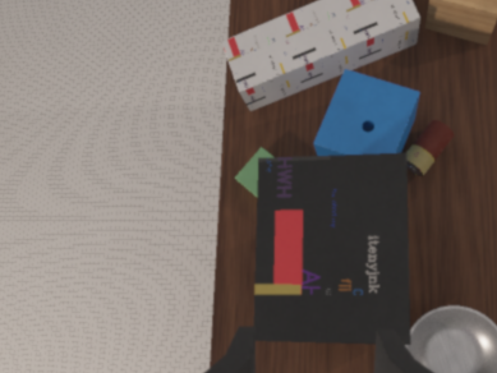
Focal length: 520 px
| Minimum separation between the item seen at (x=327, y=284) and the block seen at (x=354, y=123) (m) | 0.04 |
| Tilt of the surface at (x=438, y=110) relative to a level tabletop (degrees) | 0 |
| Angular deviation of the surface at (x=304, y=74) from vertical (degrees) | 0 |
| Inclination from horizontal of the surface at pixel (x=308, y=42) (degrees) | 0 |
